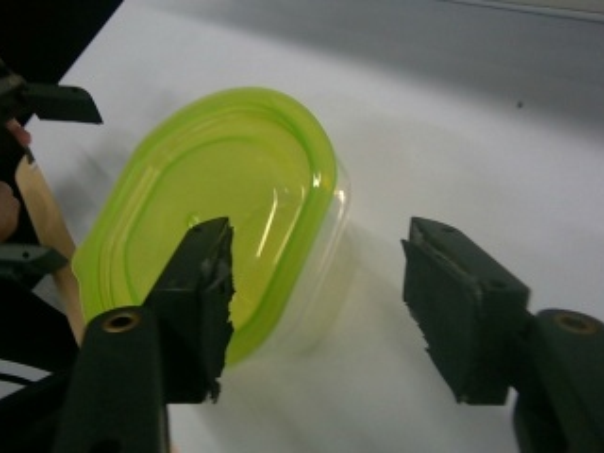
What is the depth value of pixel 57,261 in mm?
around 199 mm
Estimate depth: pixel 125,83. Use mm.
around 340 mm
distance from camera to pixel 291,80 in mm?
around 236 mm
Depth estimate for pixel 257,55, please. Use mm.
around 263 mm
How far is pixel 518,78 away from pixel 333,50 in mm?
around 100 mm
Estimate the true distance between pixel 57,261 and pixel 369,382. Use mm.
around 159 mm
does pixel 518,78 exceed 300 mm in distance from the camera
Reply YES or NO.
NO
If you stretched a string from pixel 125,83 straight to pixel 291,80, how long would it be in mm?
around 180 mm
